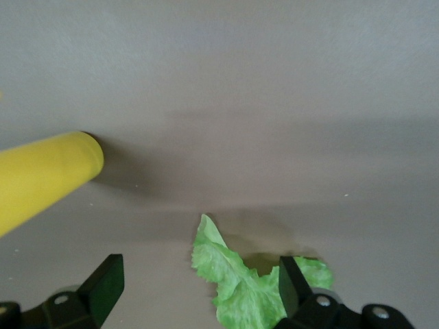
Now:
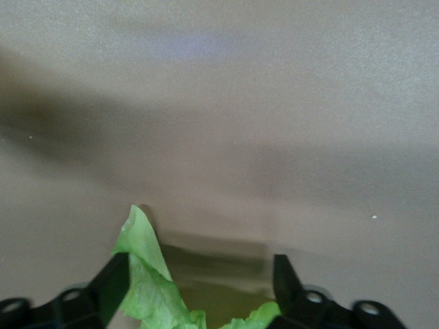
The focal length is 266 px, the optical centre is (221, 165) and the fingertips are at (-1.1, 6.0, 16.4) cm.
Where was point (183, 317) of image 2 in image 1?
[244, 272]
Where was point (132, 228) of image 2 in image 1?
[204, 229]
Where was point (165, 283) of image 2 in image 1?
[230, 255]
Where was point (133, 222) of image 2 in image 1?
[205, 225]
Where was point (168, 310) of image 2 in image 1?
[233, 273]
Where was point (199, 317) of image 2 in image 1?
[253, 271]
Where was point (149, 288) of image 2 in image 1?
[219, 261]
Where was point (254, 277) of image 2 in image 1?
[282, 233]
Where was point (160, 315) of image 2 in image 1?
[229, 277]
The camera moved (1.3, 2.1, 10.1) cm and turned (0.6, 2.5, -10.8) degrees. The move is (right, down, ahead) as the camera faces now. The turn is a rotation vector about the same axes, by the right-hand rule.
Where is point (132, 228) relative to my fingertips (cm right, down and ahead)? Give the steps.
Same point in image 1: (204, 229)
Lens distortion: small
Corrected for the turn = (204, 229) rotated by (-0.6, -2.5, 10.8) degrees = (180, 227)
Parallax in x = 180 − 132 = 48 px
Pixels from centre = 180 − 221 = -41 px
Depth = (focal length × move right − pixels from centre × move ahead) ÷ parallax = (266 × 1.3 − (-41) × 10.1) ÷ 48 = (345.8 − (-414.1)) ÷ 48 = 759.9 ÷ 48 = 15.8 cm
Right of the camera = (x − centre x) × depth ÷ focal length = (132 − 221) × 15.8 ÷ 266 = -5.3 cm
Down from the camera = (y − centre y) × depth ÷ focal length = (228 − 165) × 15.8 ÷ 266 = 3.7 cm
From the fingertips = (right, down, depth) − fingertips = (-5.3, 3.7, 15.8) − (-1.1, 6.0, 16.4) = (-4.2, -2.3, -0.6) cm
Between the fingers? no
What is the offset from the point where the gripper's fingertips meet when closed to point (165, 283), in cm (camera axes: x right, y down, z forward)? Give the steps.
Same point in image 1: (230, 255)
Lens distortion: small
Corrected for the turn = (230, 255) rotated by (-0.6, -2.5, 10.8) degrees = (201, 257)
Parallax in x = 201 − 165 = 36 px
Pixels from centre = 201 − 221 = -20 px
Depth = (focal length × move right − pixels from centre × move ahead) ÷ parallax = (266 × 1.3 − (-20) × 10.1) ÷ 36 = (345.8 − (-202)) ÷ 36 = 547.8 ÷ 36 = 15.2 cm
Right of the camera = (x − centre x) × depth ÷ focal length = (165 − 221) × 15.2 ÷ 266 = -3.2 cm
Down from the camera = (y − centre y) × depth ÷ focal length = (283 − 165) × 15.2 ÷ 266 = 6.7 cm
From the fingertips = (right, down, depth) − fingertips = (-3.2, 6.7, 15.2) − (-1.1, 6.0, 16.4) = (-2.1, 0.7, -1.2) cm
Between the fingers? maybe
